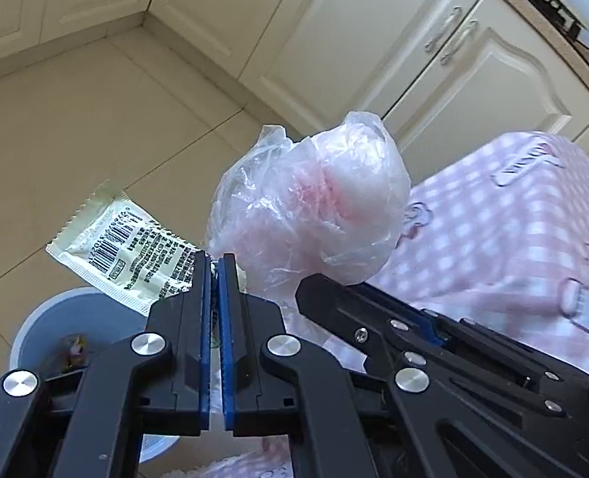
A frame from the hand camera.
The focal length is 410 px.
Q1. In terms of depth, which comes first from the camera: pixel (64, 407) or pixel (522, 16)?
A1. pixel (64, 407)

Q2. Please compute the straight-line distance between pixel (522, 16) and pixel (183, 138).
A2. approx. 92.6 centimetres

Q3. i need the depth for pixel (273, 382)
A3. approx. 8.0 centimetres

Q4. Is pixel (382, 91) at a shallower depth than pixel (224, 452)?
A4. no

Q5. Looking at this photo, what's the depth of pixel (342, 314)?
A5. approx. 14.2 centimetres

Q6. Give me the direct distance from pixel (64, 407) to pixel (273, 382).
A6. approx. 4.1 centimetres

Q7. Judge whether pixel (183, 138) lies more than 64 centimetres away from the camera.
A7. yes

